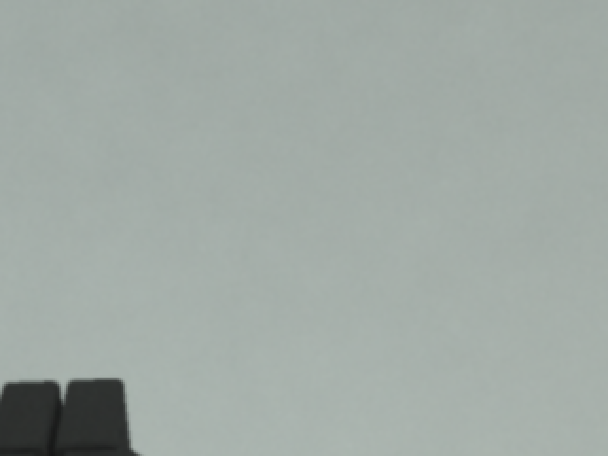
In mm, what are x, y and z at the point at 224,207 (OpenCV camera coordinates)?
(-21, -5, 233)

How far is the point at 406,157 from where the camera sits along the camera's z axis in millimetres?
234

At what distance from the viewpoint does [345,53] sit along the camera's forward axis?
22.0 centimetres

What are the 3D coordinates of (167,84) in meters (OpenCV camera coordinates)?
(-0.033, -0.035, 0.216)

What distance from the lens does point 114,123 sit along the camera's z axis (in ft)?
0.717

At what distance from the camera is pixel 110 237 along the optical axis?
0.232 metres

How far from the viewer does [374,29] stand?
218 millimetres

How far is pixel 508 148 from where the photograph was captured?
23.7 cm

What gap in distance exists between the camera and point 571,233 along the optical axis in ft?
0.823

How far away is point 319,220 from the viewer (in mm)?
238

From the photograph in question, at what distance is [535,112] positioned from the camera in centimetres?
23.4

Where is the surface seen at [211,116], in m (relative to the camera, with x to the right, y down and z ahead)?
(-0.023, -0.028, 0.222)
